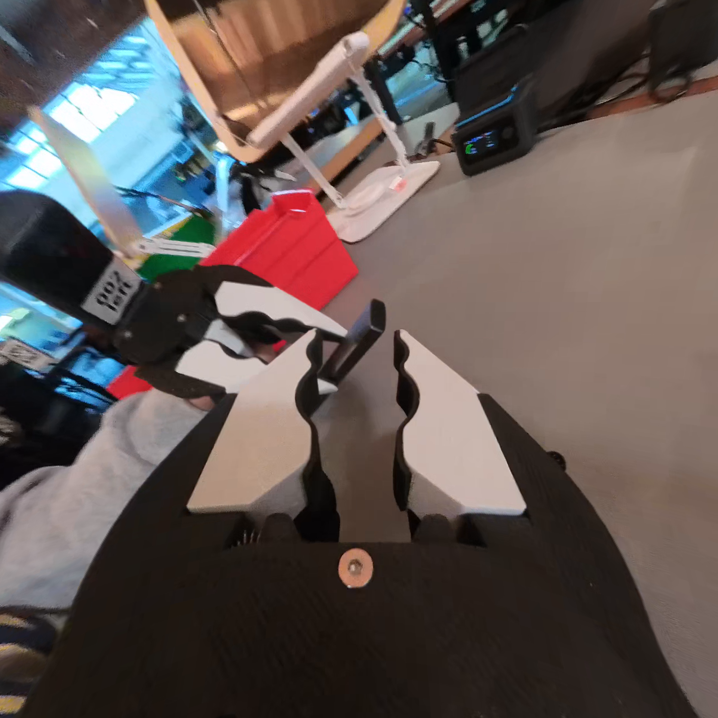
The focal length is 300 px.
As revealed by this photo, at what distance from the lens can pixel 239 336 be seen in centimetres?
22.3

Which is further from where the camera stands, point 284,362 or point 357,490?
point 357,490

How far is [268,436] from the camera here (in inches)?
3.13

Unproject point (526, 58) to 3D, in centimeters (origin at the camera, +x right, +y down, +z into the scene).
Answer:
(15.9, -28.6, 28.6)

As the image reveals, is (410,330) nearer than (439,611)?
No

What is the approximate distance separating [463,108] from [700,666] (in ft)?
1.467

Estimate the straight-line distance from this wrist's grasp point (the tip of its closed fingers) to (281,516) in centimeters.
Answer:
10.5

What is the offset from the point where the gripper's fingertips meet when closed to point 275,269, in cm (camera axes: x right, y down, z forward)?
(-8.6, -7.8, 15.6)

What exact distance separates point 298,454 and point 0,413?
276.7cm

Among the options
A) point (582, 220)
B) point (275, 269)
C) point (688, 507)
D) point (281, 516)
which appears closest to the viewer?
point (281, 516)

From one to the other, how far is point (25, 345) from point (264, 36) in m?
3.178

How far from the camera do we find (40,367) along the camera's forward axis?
238.4 centimetres

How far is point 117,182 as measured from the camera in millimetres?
4656

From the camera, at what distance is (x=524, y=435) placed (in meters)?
0.080

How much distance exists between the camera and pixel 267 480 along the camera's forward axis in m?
0.068

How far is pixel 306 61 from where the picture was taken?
364 mm

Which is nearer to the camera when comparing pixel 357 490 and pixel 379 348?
pixel 357 490

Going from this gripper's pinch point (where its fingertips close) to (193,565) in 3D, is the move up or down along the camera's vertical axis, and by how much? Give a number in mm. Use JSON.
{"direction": "down", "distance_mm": 50}

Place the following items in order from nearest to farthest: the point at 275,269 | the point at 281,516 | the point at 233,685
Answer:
1. the point at 233,685
2. the point at 281,516
3. the point at 275,269

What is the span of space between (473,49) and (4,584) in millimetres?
2749

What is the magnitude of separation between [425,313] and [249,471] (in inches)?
8.12

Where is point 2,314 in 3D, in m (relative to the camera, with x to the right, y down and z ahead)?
(-4.543, -0.569, 3.838)

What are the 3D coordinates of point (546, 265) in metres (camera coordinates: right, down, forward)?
(0.128, -0.064, 0.206)

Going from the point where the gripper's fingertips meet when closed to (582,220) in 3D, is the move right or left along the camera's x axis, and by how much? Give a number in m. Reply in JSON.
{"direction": "right", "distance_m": 0.158}

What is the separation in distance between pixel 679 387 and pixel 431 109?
3750mm

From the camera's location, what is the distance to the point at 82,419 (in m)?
2.306

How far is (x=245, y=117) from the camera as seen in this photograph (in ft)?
1.453
